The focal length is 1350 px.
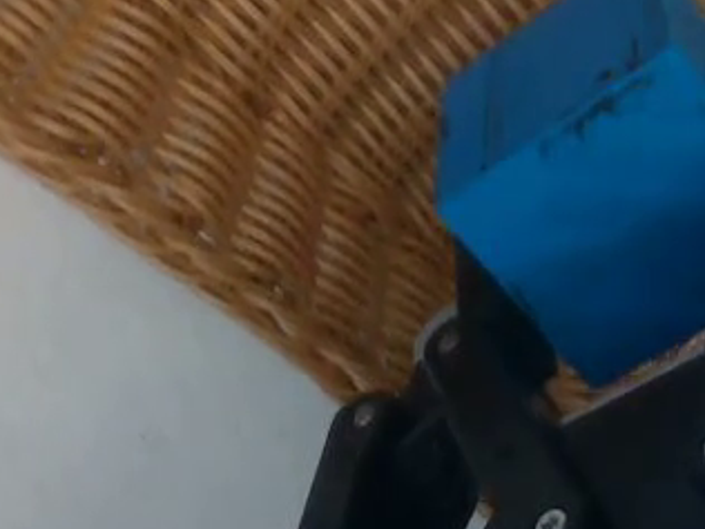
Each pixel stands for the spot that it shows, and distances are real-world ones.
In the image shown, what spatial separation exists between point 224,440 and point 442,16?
162 mm

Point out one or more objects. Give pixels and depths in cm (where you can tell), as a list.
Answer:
- blue cube [599,190]
- woven basket [152,27]: 35.5 cm

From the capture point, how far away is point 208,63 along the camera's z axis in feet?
1.196

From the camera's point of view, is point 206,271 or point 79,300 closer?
point 206,271

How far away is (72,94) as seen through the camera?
1.098ft

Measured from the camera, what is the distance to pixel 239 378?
1.409 feet

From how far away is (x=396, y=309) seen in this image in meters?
0.371

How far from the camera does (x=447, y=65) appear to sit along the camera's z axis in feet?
1.189

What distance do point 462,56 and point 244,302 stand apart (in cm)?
8.7

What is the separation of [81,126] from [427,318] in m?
0.106

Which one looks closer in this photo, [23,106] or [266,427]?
[23,106]

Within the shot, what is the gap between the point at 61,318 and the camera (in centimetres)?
41.8

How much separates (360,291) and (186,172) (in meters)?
0.057

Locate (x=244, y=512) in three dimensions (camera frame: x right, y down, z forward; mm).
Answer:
(-36, 83, 456)

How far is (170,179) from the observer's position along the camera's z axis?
1.117ft

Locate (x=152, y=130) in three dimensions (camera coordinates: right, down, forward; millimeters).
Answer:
(-49, -33, 344)

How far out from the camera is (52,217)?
0.401 meters

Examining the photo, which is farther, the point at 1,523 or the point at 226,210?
the point at 1,523
